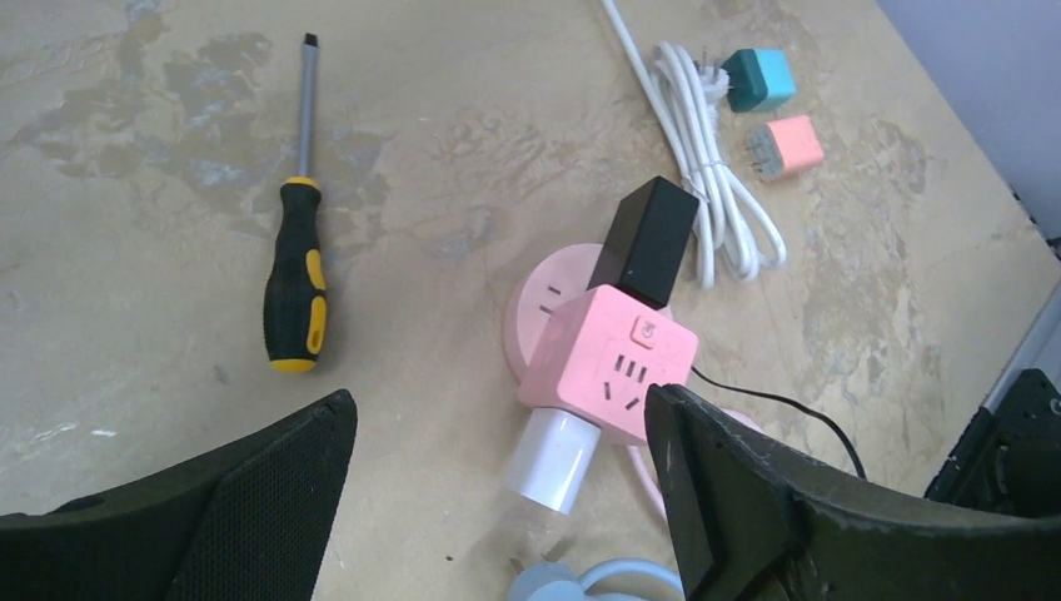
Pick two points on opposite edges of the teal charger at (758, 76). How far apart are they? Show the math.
Physical size ≈ 4.6 cm
Endpoints: (753, 49), (765, 111)
Size in the image = √((765 − 753)² + (111 − 49)²) = 63 px
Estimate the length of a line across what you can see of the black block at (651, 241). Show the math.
Physical size ≈ 4.5 cm
Endpoints: (610, 227), (684, 252)
Size in the image = √((684 − 610)² + (252 − 227)²) = 78 px
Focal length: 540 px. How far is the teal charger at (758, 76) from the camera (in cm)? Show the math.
Distance from the camera = focal length × physical size ÷ size in the image = 540 × 4.6 ÷ 63 = 39.4 cm
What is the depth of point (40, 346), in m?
0.25
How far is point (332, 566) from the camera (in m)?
0.27
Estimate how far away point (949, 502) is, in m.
0.40
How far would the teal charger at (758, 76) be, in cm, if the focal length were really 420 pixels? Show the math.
Distance from the camera = focal length × physical size ÷ size in the image = 420 × 4.6 ÷ 63 = 30.7 cm
